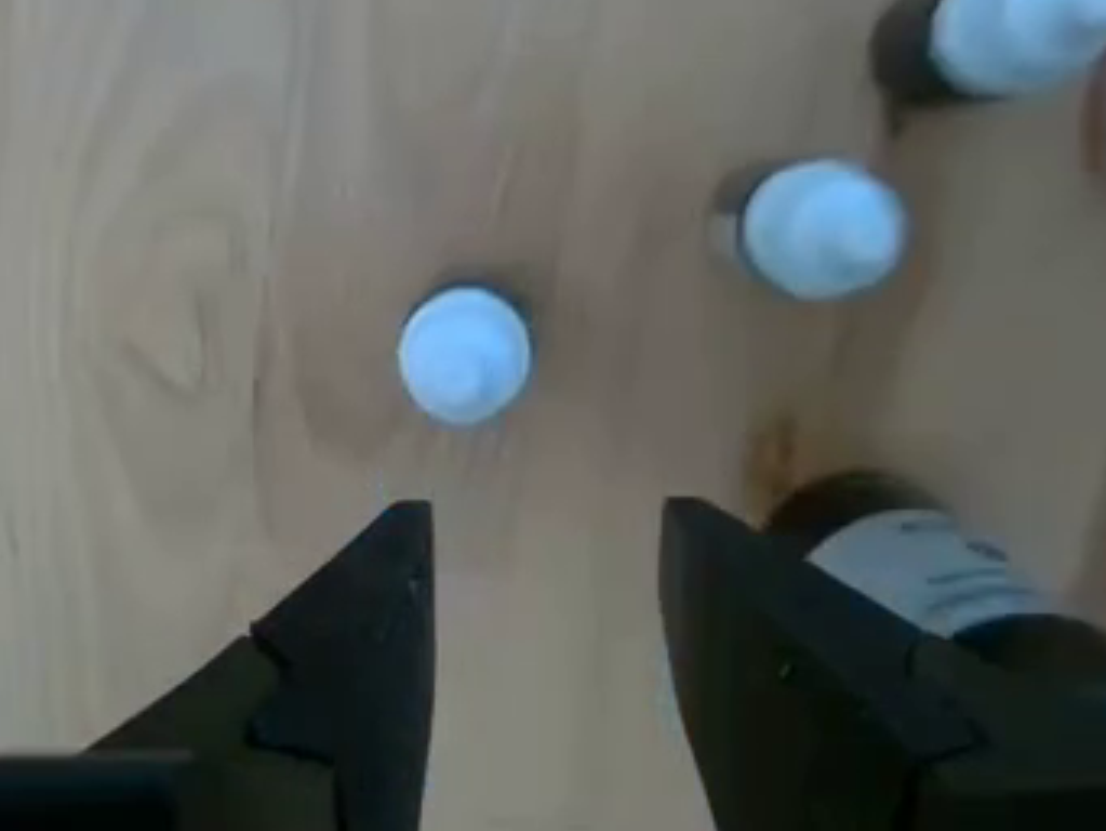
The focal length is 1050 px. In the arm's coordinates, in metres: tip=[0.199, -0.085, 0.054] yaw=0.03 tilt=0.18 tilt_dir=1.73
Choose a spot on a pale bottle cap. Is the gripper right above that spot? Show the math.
Pale bottle cap: pixel (468, 355)
Going straight down, the gripper lands at: (514, 397)
Error right in the picture ≈ -0.008 m
Error up in the picture ≈ 0.012 m
Picture right, in the arm's axes = (cos(yaw), sin(yaw)) = (cos(0.03), sin(0.03)) = (1.000, 0.030)
Picture up, in the arm's axes = (-sin(yaw), cos(yaw)) = (-0.030, 1.000)
Move = error right × picture right + error up × picture up = -0.008 × (1.000, 0.030) + 0.012 × (-0.030, 1.000) = (-0.008, 0.012) m
New position = tip + move = (0.199, -0.085) + (-0.008, 0.012) = (0.191, -0.073) m
Length of the move = √((-0.008)² + 0.012²) = 0.014 m
Lined up (within 0.02 m)? 0.014 < 0.02, so yes
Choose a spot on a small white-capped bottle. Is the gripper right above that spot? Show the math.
Small white-capped bottle: pixel (994, 34)
Going straight down, the gripper lands at: (514, 397)
Error right in the picture ≈ 0.056 m
Error up in the picture ≈ 0.054 m
Picture right, in the arm's axes = (cos(yaw), sin(yaw)) = (cos(0.03), sin(0.03)) = (1.000, 0.030)
Picture up, in the arm's axes = (-sin(yaw), cos(yaw)) = (-0.030, 1.000)
Move = error right × picture right + error up × picture up = 0.056 × (1.000, 0.030) + 0.054 × (-0.030, 1.000) = (0.054, 0.056) m
New position = tip + move = (0.199, -0.085) + (0.054, 0.056) = (0.253, -0.029) m
Length of the move = √(0.054² + 0.056²) = 0.078 m
Lined up (within 0.02 m)? 0.078 ≥ 0.02, so no
